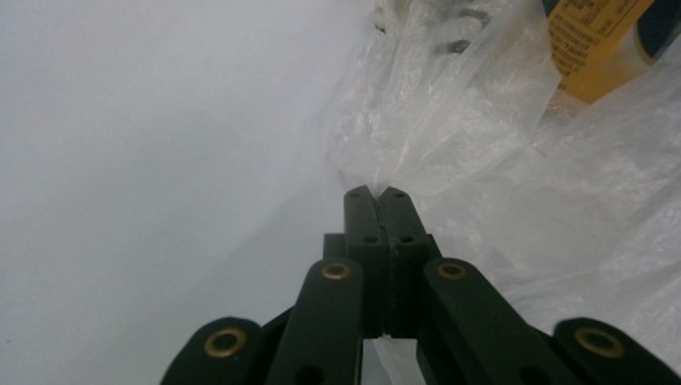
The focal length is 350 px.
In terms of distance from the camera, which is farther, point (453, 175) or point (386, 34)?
point (386, 34)

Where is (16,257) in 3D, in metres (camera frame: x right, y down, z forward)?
(-0.113, 0.023, 0.121)

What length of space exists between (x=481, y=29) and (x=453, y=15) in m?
0.01

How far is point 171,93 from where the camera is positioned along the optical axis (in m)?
0.16

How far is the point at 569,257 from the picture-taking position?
0.371 ft

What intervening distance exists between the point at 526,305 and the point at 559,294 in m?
0.01

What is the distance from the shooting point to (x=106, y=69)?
0.536 ft

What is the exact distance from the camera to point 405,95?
14.8 centimetres

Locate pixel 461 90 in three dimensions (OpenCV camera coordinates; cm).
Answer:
(5.2, -4.4, 14.8)

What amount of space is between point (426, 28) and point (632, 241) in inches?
4.60

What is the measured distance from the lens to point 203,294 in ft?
0.40

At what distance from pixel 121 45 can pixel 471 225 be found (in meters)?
0.18

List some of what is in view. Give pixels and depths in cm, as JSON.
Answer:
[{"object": "yellow label", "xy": [599, 44], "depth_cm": 13.1}]

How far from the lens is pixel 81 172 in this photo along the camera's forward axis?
138 mm

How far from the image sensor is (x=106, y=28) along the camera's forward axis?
0.18m

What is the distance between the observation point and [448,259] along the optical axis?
0.245 ft

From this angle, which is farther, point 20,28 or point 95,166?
point 20,28

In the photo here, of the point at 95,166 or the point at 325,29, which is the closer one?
the point at 95,166
